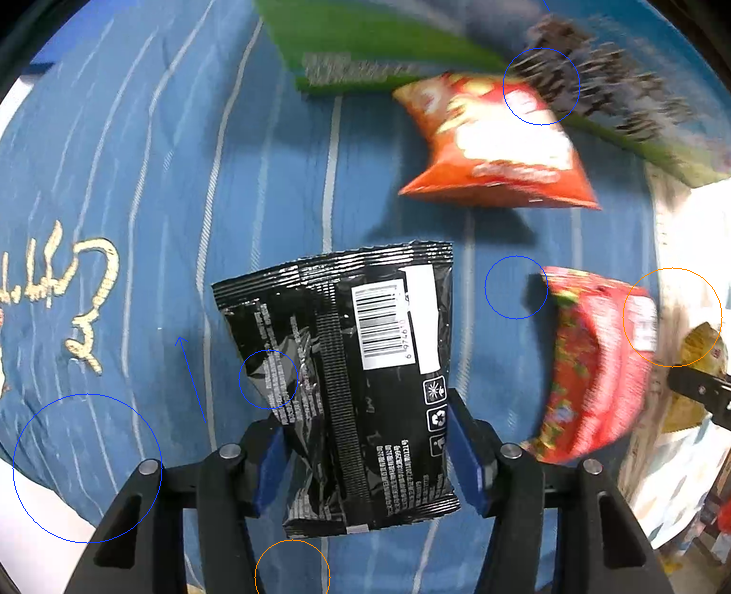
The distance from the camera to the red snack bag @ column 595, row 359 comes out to ten centimetres.
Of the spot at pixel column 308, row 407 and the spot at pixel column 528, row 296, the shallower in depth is the spot at pixel column 308, row 407.
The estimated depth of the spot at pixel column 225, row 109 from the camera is twelve centimetres.
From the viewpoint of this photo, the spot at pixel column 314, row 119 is twelve centimetres away.
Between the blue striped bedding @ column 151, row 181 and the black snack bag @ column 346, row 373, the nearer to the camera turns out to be the black snack bag.
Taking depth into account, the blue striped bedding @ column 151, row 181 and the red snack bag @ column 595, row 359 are twenty-four centimetres apart.
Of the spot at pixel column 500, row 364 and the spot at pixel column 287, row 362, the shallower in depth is the spot at pixel column 287, row 362.
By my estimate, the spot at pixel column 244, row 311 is nine centimetres from the camera.
